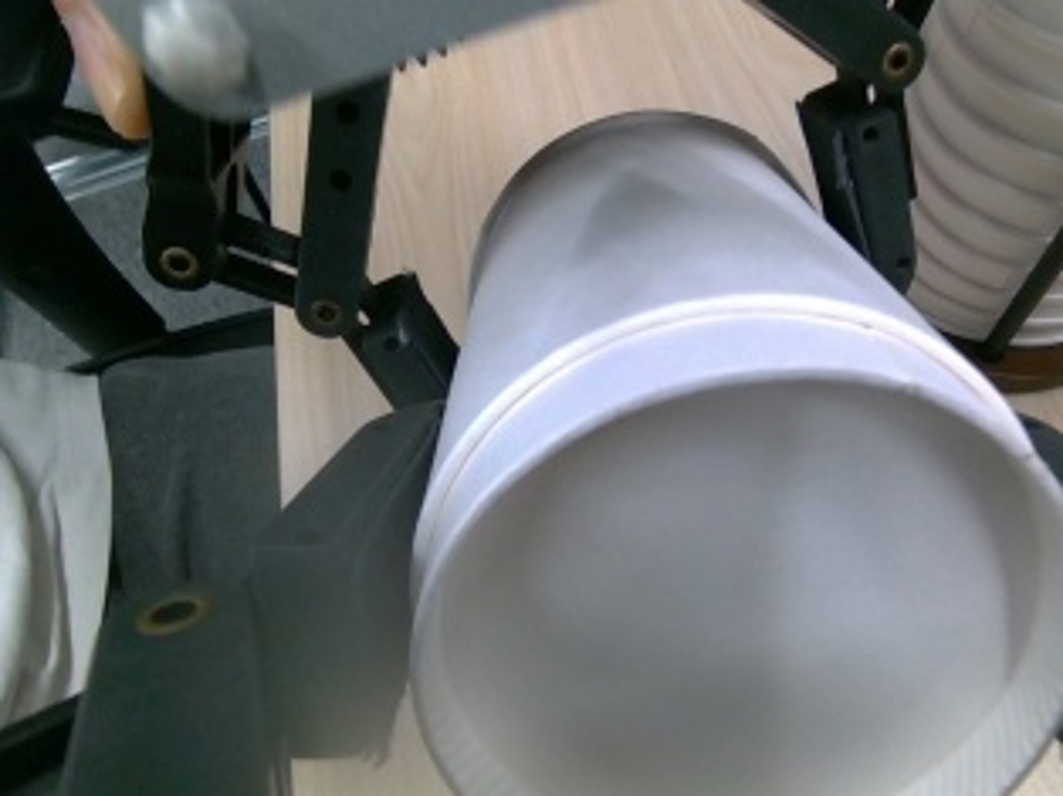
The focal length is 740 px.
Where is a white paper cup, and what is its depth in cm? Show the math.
Position in the image: (756, 577)
Edge pixels: (436, 464), (1035, 460)
Size in pixels = √((1035 − 436)² + (464 − 460)²) = 599 px
Physical size ≈ 5.4 cm
Depth = focal length × physical size ÷ size in pixels = 740 × 5.4 ÷ 599 = 6.7 cm
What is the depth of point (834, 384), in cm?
6.4
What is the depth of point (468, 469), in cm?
6.6
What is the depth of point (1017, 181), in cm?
18.3
